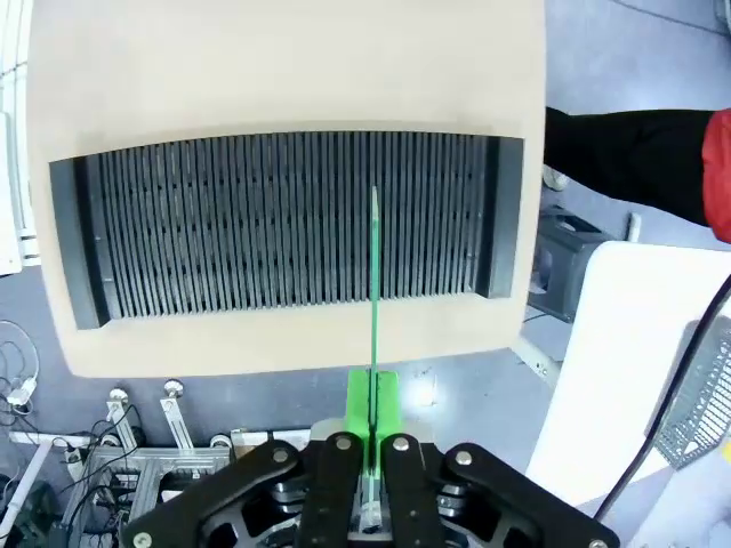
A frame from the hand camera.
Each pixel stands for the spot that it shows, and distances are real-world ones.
**How far is the spot at (427,386) located from the spot at (82,452)? No need to be exact.**
1.5 m

**depth of the spot at (82,452)
No need to be exact.**
1.4 m

**Does the spot at (226,162) or the spot at (611,18) sit farther from the camera?**
The spot at (611,18)

**Depth reading at the long black ribbed rack at pixel (287,223)? No need to be exact.**
0.4 m

**Need the camera-distance difference: the spot at (601,98) minus the spot at (400,488). No need to be exact.**
1.2 m

**Tell me the distance from the viewpoint to the spot at (506,453). No need to be exact.**
1.9 m

